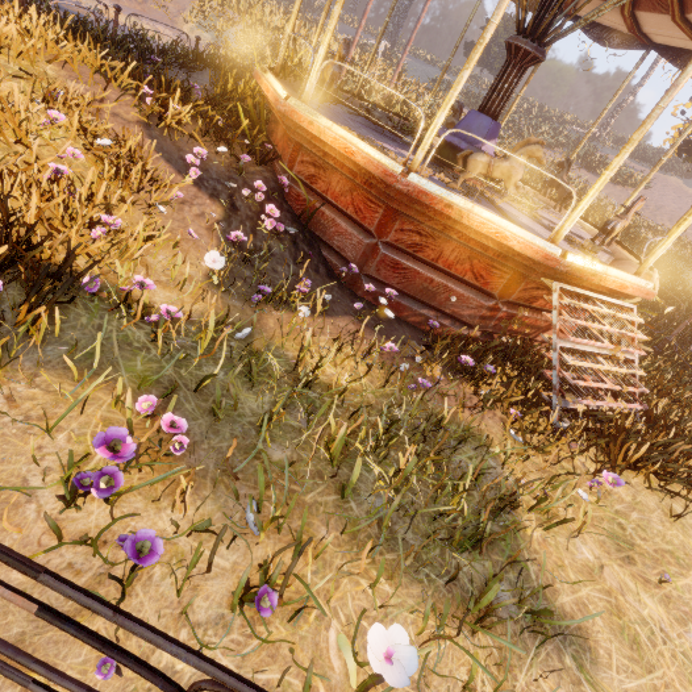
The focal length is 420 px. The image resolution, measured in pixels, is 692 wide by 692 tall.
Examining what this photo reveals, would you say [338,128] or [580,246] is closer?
[338,128]

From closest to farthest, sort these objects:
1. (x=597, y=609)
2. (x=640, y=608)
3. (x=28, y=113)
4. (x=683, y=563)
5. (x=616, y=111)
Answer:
(x=597, y=609) → (x=640, y=608) → (x=683, y=563) → (x=28, y=113) → (x=616, y=111)

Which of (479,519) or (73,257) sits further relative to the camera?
(479,519)

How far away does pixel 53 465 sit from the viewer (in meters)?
2.13

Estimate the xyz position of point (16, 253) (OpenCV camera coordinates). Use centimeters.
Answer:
(-244, -69, 298)

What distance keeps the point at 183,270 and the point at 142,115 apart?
10.0 feet

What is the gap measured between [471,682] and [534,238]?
4221mm

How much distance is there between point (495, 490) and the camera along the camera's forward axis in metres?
3.67

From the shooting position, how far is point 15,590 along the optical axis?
3.65 ft

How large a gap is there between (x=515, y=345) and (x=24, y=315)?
5643 millimetres

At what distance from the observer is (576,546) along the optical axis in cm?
363

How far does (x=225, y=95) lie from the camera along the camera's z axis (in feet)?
24.9

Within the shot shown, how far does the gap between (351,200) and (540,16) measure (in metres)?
4.57

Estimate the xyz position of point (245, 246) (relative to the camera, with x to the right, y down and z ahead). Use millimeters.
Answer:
(-1303, -1292, 5310)

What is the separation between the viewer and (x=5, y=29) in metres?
4.58

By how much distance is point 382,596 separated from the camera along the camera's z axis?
2.43 m

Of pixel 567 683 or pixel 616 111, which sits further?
pixel 616 111

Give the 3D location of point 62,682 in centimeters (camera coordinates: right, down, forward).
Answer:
(-89, 104, 133)

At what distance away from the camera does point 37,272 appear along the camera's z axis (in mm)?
2850

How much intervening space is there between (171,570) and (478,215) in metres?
4.41

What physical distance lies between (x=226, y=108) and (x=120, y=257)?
444 centimetres

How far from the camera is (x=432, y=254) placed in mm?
5492

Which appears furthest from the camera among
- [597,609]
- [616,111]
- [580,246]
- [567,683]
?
[616,111]
